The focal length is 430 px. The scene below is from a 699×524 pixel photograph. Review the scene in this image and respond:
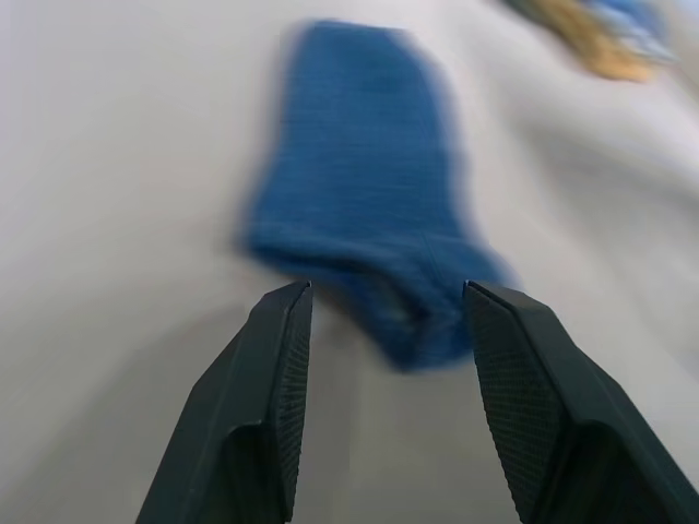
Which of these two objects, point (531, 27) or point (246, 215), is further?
point (531, 27)

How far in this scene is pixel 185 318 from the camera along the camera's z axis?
9.6 cm

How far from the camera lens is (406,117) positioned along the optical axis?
0.594ft

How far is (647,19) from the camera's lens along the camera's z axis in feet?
1.268

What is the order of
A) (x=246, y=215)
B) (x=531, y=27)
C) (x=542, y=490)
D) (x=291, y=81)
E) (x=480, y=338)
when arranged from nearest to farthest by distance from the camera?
1. (x=542, y=490)
2. (x=480, y=338)
3. (x=246, y=215)
4. (x=291, y=81)
5. (x=531, y=27)

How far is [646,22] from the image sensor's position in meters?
0.383

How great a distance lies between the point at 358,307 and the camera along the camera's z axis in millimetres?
116

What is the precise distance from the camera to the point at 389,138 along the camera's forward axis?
168mm

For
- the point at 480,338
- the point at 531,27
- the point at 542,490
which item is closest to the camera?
the point at 542,490

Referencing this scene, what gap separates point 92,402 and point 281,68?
0.134 metres

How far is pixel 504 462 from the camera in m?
0.077

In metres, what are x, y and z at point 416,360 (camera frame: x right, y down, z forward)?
(0.016, 0.023, 0.107)

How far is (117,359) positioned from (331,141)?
0.101 meters

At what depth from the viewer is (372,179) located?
0.486 ft

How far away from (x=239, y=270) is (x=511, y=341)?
0.217 ft

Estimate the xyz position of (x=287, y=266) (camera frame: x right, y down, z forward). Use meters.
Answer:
(-0.017, 0.000, 0.115)

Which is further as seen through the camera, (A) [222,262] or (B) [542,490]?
(A) [222,262]

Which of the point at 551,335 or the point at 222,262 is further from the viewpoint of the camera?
the point at 222,262

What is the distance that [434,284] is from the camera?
121 millimetres

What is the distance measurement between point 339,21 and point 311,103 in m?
0.066

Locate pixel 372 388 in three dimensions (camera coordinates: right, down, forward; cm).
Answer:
(0.5, 2.8, 10.0)

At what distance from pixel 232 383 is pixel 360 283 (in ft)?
0.187

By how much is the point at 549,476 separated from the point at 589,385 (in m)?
0.015
